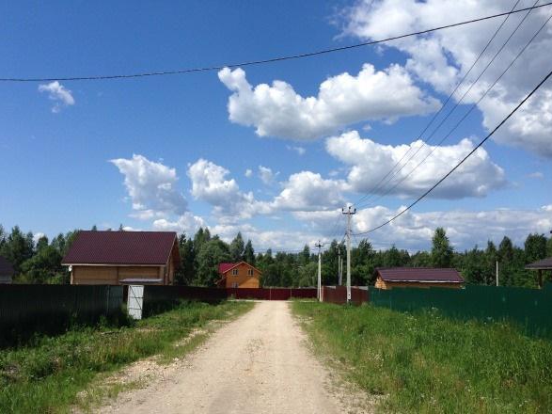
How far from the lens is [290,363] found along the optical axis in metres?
11.9

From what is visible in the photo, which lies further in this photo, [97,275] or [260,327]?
[97,275]

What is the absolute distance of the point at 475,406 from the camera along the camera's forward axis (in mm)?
7264

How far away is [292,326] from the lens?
23726 mm

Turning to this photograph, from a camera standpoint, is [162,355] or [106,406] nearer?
[106,406]

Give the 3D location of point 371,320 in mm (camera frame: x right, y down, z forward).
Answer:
(3567, 4216, 20700)

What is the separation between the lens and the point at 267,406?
303 inches

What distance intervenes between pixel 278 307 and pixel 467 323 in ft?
100

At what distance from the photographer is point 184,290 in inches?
1535

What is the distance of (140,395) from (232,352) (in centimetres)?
554

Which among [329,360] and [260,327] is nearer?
[329,360]

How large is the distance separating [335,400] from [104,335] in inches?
396

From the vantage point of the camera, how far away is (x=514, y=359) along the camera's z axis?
9.43 metres

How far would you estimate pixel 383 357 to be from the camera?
38.6ft

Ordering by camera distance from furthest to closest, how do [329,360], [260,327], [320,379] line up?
1. [260,327]
2. [329,360]
3. [320,379]

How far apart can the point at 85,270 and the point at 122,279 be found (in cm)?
299

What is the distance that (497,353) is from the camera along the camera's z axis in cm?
1041

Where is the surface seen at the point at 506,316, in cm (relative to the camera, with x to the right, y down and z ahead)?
(585, 278, 1409)

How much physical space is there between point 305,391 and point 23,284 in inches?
377

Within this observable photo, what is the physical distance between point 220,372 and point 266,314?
22.6 meters

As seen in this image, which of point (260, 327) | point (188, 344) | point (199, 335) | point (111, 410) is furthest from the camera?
point (260, 327)

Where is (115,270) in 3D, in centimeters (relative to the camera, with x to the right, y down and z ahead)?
(-1160, 459, 4045)

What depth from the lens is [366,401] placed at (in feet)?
27.2
